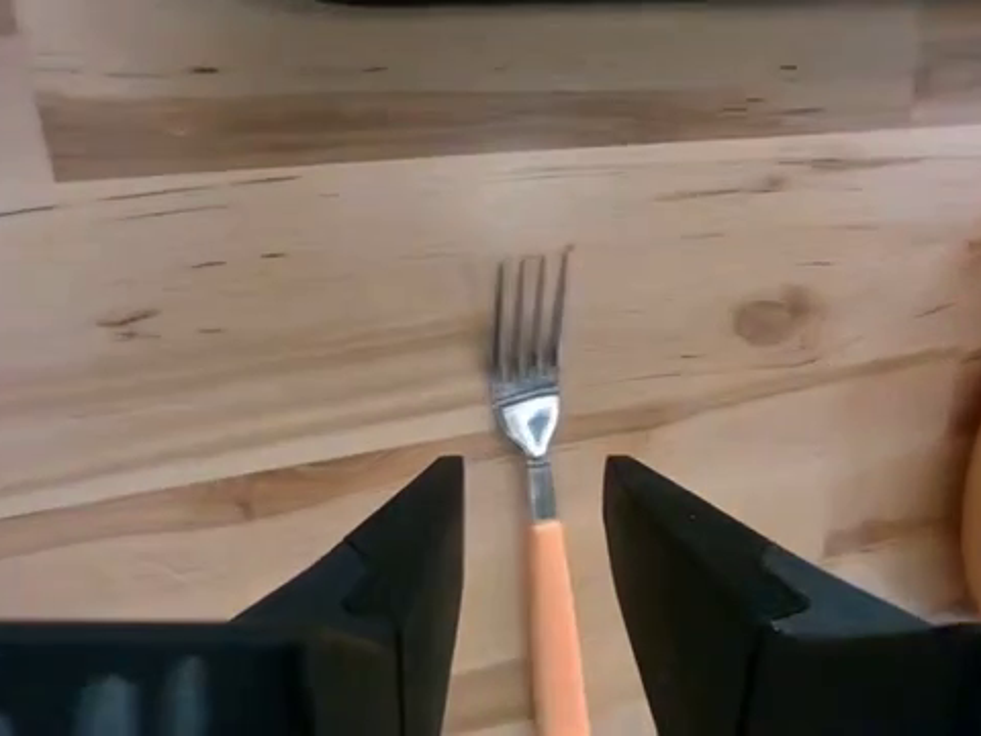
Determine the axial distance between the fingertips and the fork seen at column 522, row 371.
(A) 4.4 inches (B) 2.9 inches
A
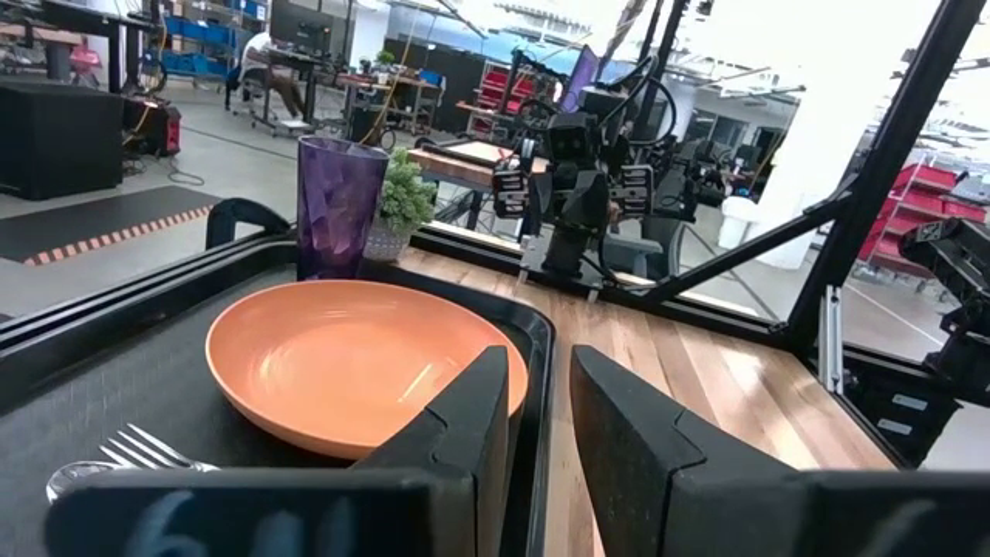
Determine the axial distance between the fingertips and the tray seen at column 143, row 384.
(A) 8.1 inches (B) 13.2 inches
A
